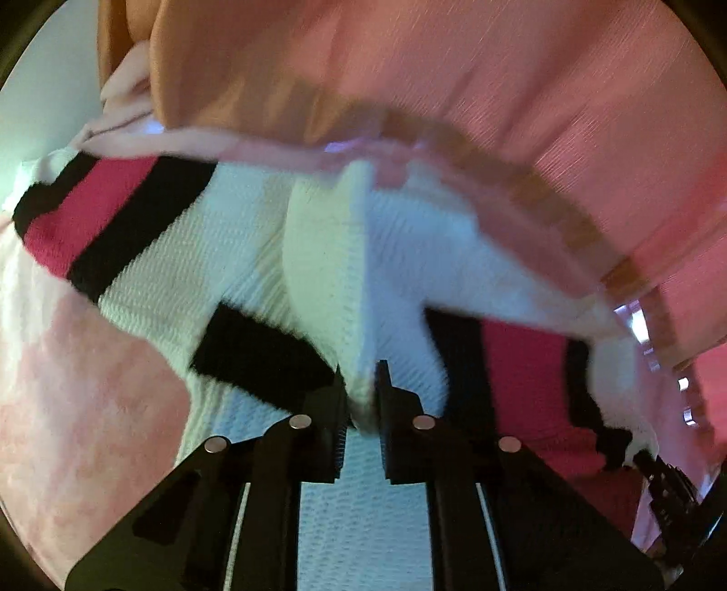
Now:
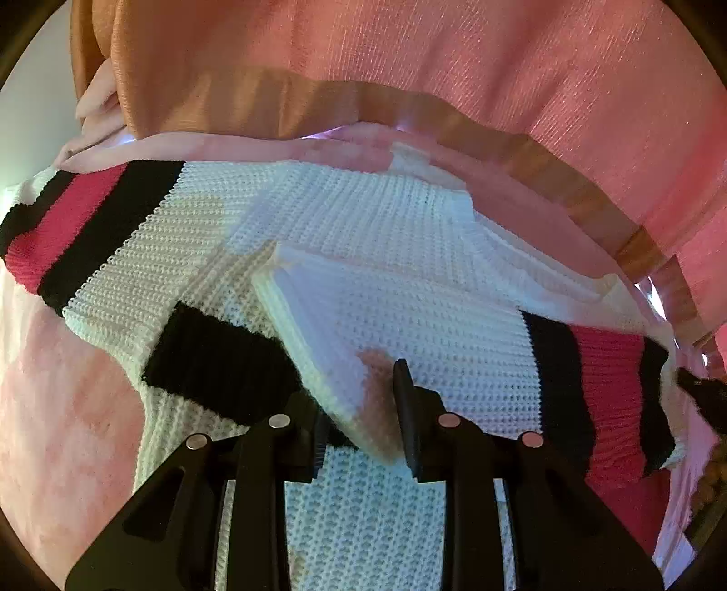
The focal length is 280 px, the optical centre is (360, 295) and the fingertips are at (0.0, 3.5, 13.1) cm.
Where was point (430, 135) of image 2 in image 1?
[445, 157]
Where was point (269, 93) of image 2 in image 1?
[300, 103]
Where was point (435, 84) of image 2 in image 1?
[456, 115]
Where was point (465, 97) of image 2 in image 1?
[482, 129]
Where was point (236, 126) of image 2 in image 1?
[265, 129]
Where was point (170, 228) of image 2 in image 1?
[207, 227]
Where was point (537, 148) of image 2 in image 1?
[538, 181]
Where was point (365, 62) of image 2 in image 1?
[397, 88]
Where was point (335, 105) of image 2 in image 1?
[362, 122]
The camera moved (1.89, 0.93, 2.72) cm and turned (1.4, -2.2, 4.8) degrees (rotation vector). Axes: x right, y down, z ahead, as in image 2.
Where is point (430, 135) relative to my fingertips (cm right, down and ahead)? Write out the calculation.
Same point in image 1: (445, 157)
Lens distortion: too large to triangulate
Depth by eye ≈ 22.8 cm
Right of the camera ≈ 6.7 cm
Down from the camera ≈ -15.2 cm
From the fingertips = (right, down, depth) − fingertips = (6.7, -15.2, 22.8) − (0.0, 3.5, 13.1) = (6.7, -18.7, 9.7) cm
If I closed now, would that point be between the fingertips? no
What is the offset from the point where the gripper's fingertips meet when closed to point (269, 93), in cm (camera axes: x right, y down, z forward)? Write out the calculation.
Same point in image 1: (300, 103)
Lens distortion: too large to triangulate
Depth by eye ≈ 18.7 cm
Right of the camera ≈ -7.9 cm
Down from the camera ≈ -17.5 cm
From the fingertips = (right, down, depth) − fingertips = (-7.9, -17.5, 18.7) − (0.0, 3.5, 13.1) = (-7.9, -21.0, 5.6) cm
If I closed now, would that point be between the fingertips? no
